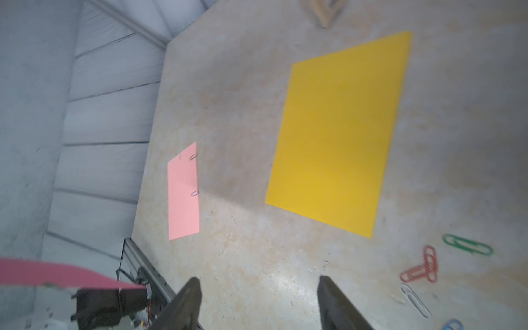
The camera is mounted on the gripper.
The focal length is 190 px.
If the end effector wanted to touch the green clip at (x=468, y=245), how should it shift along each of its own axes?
right: 0.169 m, down: 0.027 m and forward: 0.050 m
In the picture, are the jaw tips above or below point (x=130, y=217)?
below
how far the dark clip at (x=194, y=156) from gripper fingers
0.399 m
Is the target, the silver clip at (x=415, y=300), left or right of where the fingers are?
right
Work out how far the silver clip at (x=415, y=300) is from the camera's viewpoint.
0.168 m
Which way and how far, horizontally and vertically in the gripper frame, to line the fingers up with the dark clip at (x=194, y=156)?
left: 0.166 m and down: 0.074 m
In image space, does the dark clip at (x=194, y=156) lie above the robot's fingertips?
yes
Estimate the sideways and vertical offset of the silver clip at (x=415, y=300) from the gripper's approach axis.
right: 0.139 m and down: 0.081 m
